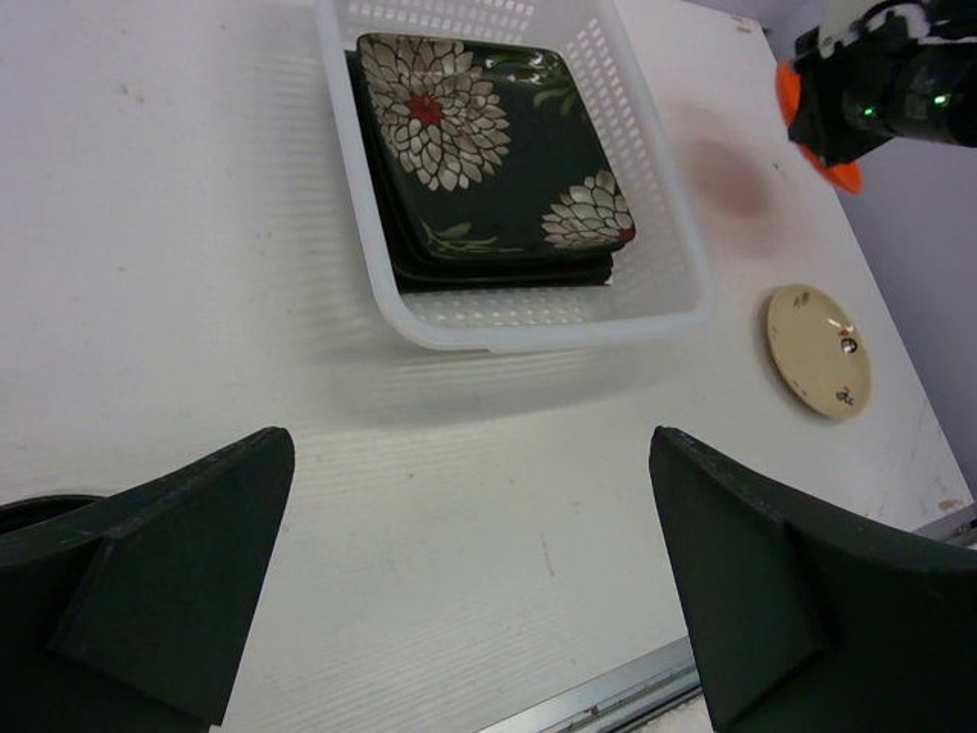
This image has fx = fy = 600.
the plastic bin near column 660, row 293 separation from fingertips:
34.9 cm
end effector advance needed to reach the square black flowered plate near column 496, row 168:
32.3 cm
side shift to align with the square black flowered plate near column 496, row 168:
0.9 cm to the right
